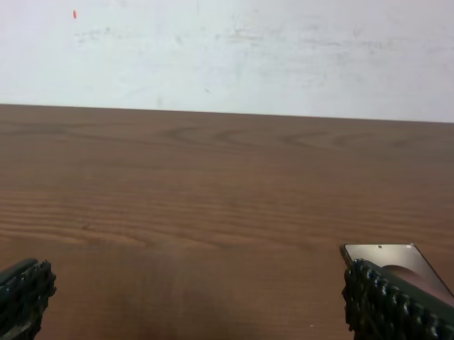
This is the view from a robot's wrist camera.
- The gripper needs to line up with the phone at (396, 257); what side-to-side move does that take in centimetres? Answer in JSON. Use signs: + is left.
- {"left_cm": -20.0}
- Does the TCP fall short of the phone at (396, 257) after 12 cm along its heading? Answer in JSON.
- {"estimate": true}
